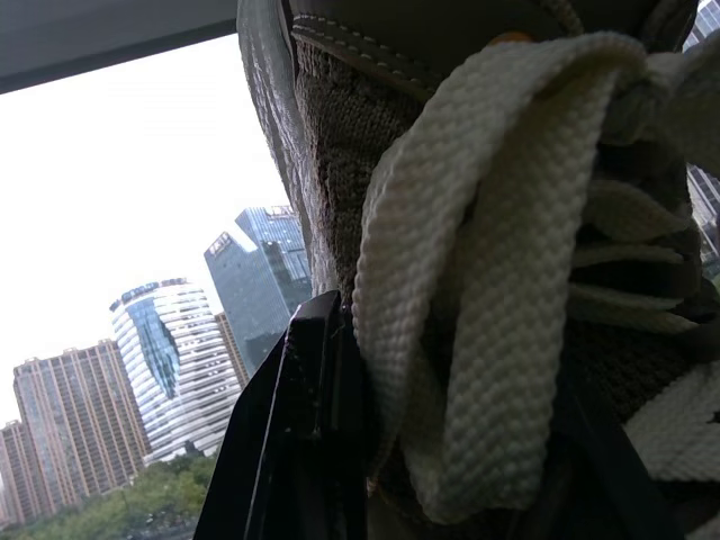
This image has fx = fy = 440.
- depth of the point at [658, 95]
[cm] Tell me briefly.
- About 5.9 centimetres from the camera.
- Need to know if the point at [174, 331] is further from the camera than the point at [339, 272]. (yes/no)
- yes
- What is the distance between the point at [689, 358] and the point at [408, 24], measured point to point (cm)? Answer in a sentence.
- It's about 8.3 centimetres.
- depth from camera for the point at [689, 358]
[cm] Tell me briefly.
- Roughly 8.2 centimetres.
